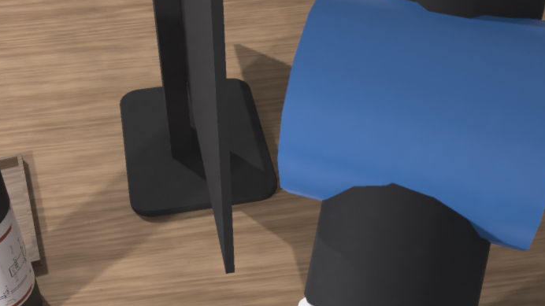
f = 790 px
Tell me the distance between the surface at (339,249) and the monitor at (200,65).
42.9 centimetres
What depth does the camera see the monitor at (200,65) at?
66.3 centimetres
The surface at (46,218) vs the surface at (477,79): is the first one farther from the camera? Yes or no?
Yes
